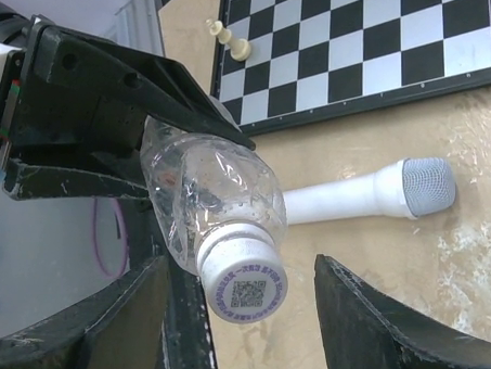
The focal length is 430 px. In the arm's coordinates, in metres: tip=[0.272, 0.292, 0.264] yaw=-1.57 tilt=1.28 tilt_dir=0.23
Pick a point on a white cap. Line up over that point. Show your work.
White cap: pixel (242, 272)
Where the gripper would land: (238, 265)
Gap right in the picture ≈ 0.004 m
Gap up in the picture ≈ -0.003 m
Picture right, in the arm's axes = (cos(yaw), sin(yaw)) = (cos(-1.57), sin(-1.57)) = (0.001, -1.000)
Picture up, in the arm's axes = (-sin(yaw), cos(yaw)) = (1.000, 0.001)
Move = gap right × picture right + gap up × picture up = 0.004 × (0.001, -1.000) + (-0.003) × (1.000, 0.001) = (-0.003, -0.004) m
New position = tip + move = (0.272, 0.292) + (-0.003, -0.004) = (0.269, 0.288) m
Length of the move = √((-0.003)² + (-0.004)²) = 0.005 m
Lined up before moving (within 0.02 m)? 0.005 < 0.02, so yes
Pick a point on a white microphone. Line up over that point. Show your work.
White microphone: pixel (413, 188)
Where the gripper would land: (238, 265)
Gap right in the picture ≈ 0.016 m
Gap up in the picture ≈ 0.090 m
Picture right, in the arm's axes = (cos(yaw), sin(yaw)) = (cos(-1.57), sin(-1.57)) = (0.001, -1.000)
Picture up, in the arm's axes = (-sin(yaw), cos(yaw)) = (1.000, 0.001)
Move = gap right × picture right + gap up × picture up = 0.016 × (0.001, -1.000) + 0.090 × (1.000, 0.001) = (0.090, -0.016) m
New position = tip + move = (0.272, 0.292) + (0.090, -0.016) = (0.362, 0.276) m
Length of the move = √(0.090² + (-0.016)²) = 0.091 m
Lined up before moving (within 0.02 m)? 0.091 ≥ 0.02, so no
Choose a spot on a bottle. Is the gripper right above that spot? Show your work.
Bottle: pixel (216, 195)
Where the gripper would land: (238, 265)
Gap right in the picture ≈ -0.018 m
Gap up in the picture ≈ 0.033 m
Picture right, in the arm's axes = (cos(yaw), sin(yaw)) = (cos(-1.57), sin(-1.57)) = (0.001, -1.000)
Picture up, in the arm's axes = (-sin(yaw), cos(yaw)) = (1.000, 0.001)
Move = gap right × picture right + gap up × picture up = -0.018 × (0.001, -1.000) + 0.033 × (1.000, 0.001) = (0.033, 0.018) m
New position = tip + move = (0.272, 0.292) + (0.033, 0.018) = (0.305, 0.310) m
Length of the move = √(0.033² + 0.018²) = 0.038 m
Lined up (within 0.02 m)? 0.038 ≥ 0.02, so no
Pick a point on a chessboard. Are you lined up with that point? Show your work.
Chessboard: pixel (353, 28)
Where the gripper would land: (238, 265)
Gap right in the picture ≈ -0.023 m, ignoring height (the point only appears right of the landing spot because of the viewpoint)
Gap up in the picture ≈ 0.273 m
Picture right, in the arm's axes = (cos(yaw), sin(yaw)) = (cos(-1.57), sin(-1.57)) = (0.001, -1.000)
Picture up, in the arm's axes = (-sin(yaw), cos(yaw)) = (1.000, 0.001)
Move = gap right × picture right + gap up × picture up = -0.023 × (0.001, -1.000) + 0.273 × (1.000, 0.001) = (0.273, 0.023) m
New position = tip + move = (0.272, 0.292) + (0.273, 0.023) = (0.545, 0.315) m
Length of the move = √(0.273² + 0.023²) = 0.274 m
Lined up (within 0.02 m)? 0.274 ≥ 0.02, so no
